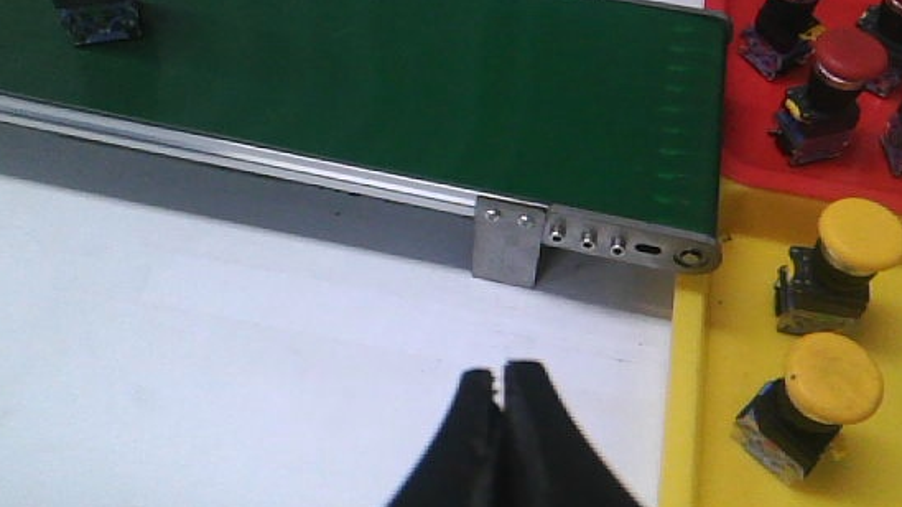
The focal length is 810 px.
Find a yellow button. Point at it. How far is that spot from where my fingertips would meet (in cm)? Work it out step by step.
Where the fingertips would meet: pixel (516, 430), depth: about 11.7 cm
Yellow button: pixel (835, 384), depth: about 31.9 cm
Forward = object depth - fingertip depth = 31.9 - 11.7 = 20.2 cm
Right of the fingertips: about 13.0 cm
Down from the fingertips: about 3.7 cm
Total distance = sqrt(forward^2 + right^2 + down^2) = sqrt(20.2^2 + 13.0^2 + 3.7^2) = 24.3 cm
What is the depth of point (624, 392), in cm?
39.5
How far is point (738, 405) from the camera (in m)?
0.39
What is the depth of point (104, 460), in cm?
36.1
